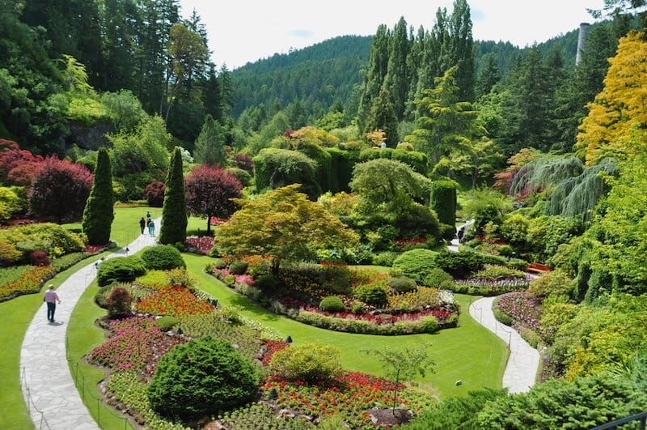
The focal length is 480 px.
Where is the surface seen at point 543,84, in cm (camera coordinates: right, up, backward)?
(2579, 1524, -5609)

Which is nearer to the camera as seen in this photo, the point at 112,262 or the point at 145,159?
the point at 112,262

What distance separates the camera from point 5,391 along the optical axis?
11977 mm

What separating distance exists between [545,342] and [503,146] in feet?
147

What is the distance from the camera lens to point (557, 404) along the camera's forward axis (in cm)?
720

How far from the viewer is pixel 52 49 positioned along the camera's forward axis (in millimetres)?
51875

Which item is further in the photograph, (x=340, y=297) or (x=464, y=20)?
(x=464, y=20)

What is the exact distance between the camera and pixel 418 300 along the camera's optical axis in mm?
19922

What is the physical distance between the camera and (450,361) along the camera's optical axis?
49.6ft

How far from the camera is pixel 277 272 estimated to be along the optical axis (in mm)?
22734

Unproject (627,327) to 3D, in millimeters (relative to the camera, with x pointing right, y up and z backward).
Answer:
(7267, -2690, -11469)

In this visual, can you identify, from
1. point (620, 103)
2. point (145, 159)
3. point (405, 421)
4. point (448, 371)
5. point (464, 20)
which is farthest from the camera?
point (464, 20)

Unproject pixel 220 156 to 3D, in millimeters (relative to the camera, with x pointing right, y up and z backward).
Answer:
(-11363, 6417, -52812)

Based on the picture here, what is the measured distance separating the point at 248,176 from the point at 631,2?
39588 mm

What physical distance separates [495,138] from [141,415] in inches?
2285

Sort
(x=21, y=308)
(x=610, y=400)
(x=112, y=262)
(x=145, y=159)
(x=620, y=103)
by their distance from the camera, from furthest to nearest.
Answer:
(x=145, y=159) → (x=620, y=103) → (x=112, y=262) → (x=21, y=308) → (x=610, y=400)

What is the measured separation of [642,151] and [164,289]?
17648 mm

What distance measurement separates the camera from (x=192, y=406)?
11031mm

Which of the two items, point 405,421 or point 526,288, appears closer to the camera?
point 405,421

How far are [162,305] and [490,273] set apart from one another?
15.9 metres

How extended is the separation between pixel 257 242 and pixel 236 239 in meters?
0.96

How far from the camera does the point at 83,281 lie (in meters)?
21.4

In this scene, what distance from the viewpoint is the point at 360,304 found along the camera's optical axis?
1912cm
